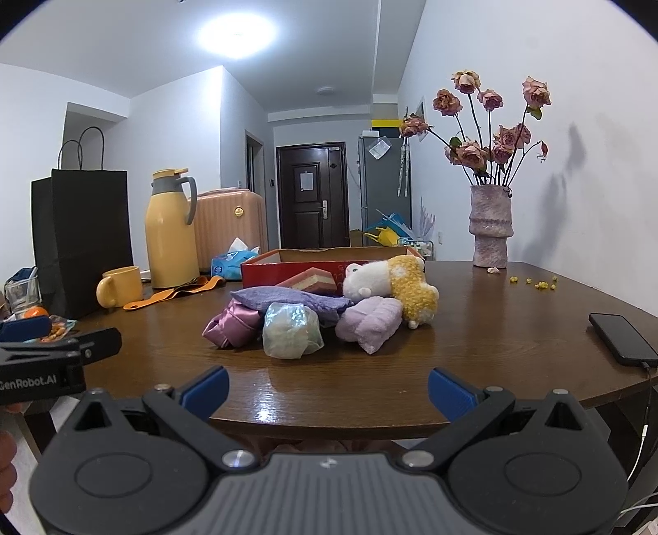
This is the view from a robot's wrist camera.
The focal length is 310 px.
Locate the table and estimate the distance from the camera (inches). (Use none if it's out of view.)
(473, 329), 15 inches
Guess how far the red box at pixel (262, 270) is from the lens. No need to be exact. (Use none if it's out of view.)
21 inches
